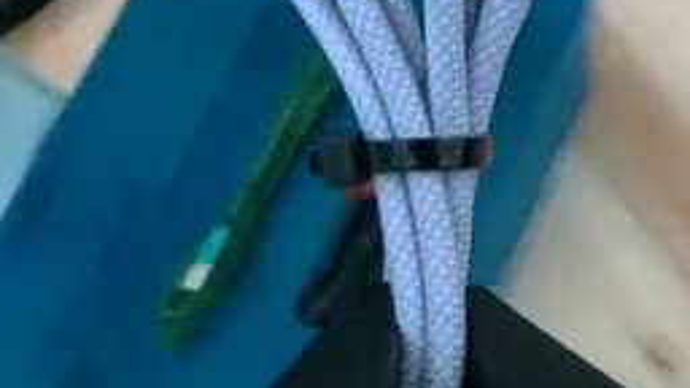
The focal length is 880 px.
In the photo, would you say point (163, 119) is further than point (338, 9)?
Yes

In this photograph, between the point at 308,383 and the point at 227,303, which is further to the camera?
the point at 227,303

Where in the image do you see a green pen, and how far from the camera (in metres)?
[252,195], 0.370 metres

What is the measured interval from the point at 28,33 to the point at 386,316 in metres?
0.44

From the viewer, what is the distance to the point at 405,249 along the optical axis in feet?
0.30

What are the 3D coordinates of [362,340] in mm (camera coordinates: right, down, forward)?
(2, 15, 88)

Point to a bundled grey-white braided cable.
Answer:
(446, 9)

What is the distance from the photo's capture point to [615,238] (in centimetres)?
32.0

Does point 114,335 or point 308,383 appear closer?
point 308,383

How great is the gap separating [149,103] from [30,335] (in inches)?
4.40

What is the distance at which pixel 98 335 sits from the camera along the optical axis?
39.4 cm

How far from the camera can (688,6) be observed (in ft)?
1.11

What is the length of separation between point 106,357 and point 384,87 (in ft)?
1.07

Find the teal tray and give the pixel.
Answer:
(133, 330)

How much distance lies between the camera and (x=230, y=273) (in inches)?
14.56

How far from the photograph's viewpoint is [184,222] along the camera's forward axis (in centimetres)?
39.7

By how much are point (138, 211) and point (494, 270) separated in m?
0.17

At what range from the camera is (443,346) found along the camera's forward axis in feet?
0.30

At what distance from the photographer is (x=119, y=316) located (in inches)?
15.47

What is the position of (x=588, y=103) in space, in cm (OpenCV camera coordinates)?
(9.6, -3.5, 34.2)
